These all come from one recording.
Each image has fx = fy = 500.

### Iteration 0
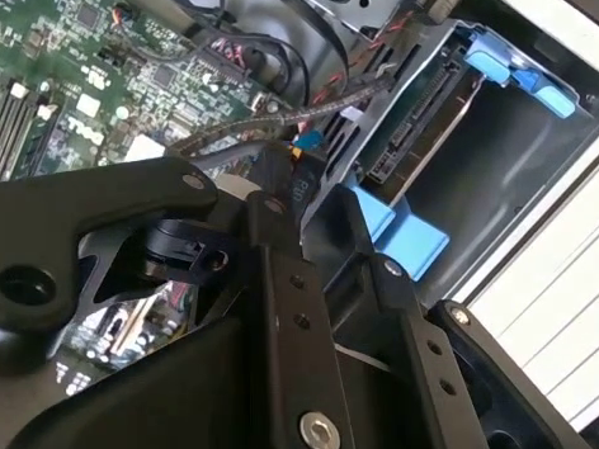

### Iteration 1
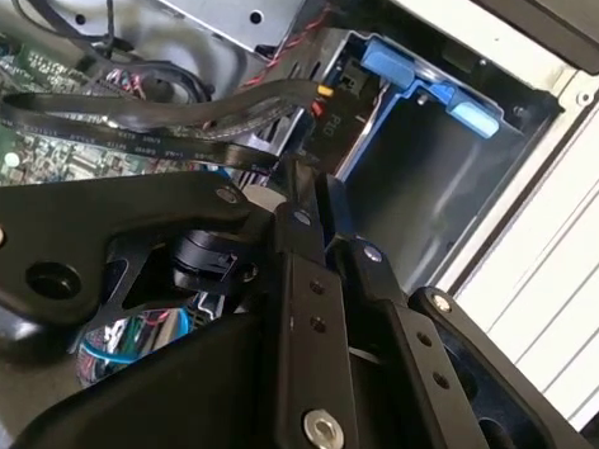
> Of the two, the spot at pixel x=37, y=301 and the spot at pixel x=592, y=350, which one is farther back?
The spot at pixel x=592, y=350.
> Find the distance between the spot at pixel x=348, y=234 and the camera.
13.7 centimeters.
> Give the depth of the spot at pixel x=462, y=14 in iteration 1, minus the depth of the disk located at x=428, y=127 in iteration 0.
-6.2 centimeters.
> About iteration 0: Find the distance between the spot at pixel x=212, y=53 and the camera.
31.9 centimeters.
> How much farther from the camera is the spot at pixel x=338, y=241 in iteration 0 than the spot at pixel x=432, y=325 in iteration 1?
4.0 centimeters.
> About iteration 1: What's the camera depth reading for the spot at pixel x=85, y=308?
7.1 centimeters.
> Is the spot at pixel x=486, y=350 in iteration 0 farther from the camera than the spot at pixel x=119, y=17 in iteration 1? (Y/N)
N.
